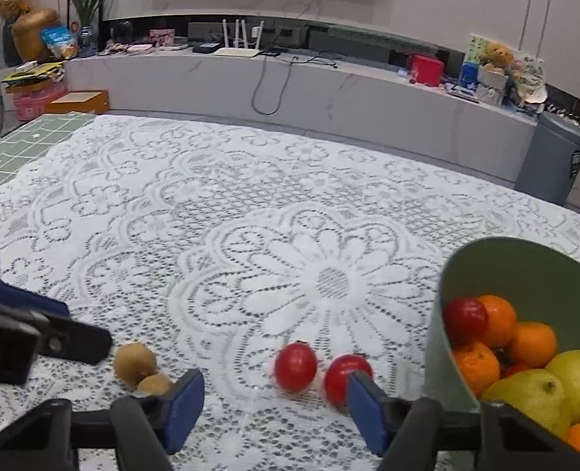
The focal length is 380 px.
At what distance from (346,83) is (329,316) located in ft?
5.004

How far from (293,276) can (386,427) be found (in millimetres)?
241

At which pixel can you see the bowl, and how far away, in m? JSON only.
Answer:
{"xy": [542, 268], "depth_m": 0.262}

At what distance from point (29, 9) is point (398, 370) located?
280.5 cm

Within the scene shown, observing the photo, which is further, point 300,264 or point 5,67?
point 5,67

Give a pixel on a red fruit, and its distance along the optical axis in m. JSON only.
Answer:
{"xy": [465, 319], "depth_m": 0.222}

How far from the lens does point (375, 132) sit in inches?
66.93

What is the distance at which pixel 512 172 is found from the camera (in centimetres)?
160.8

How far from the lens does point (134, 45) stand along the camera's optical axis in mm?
1858

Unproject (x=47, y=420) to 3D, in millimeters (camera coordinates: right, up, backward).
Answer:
(-55, -40, -68)

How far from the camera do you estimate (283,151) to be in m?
0.538

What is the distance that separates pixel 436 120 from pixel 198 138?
4.430ft

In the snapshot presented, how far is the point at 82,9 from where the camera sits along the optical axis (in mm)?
1737

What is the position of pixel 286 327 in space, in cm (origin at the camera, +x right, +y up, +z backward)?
(-0.2, -6.7, -28.0)

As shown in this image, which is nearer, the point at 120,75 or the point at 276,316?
the point at 276,316

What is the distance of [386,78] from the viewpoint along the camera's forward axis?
5.193 ft

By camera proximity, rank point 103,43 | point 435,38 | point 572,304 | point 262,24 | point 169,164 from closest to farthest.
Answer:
point 572,304, point 169,164, point 435,38, point 262,24, point 103,43

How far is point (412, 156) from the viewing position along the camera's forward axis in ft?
5.500

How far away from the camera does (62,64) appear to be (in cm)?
179.5
